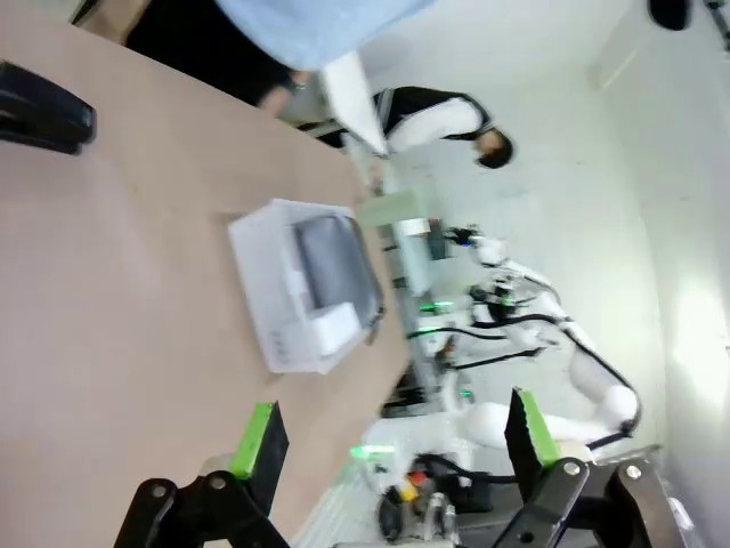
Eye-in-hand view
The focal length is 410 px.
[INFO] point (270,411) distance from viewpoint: 5.2 inches.
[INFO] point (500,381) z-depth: 131.9 inches.
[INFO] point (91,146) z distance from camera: 11.8 inches.
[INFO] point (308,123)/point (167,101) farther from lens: Point (308,123).
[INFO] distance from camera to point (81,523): 8.2 inches.
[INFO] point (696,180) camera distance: 73.3 inches.
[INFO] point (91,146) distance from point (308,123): 46.7 inches.
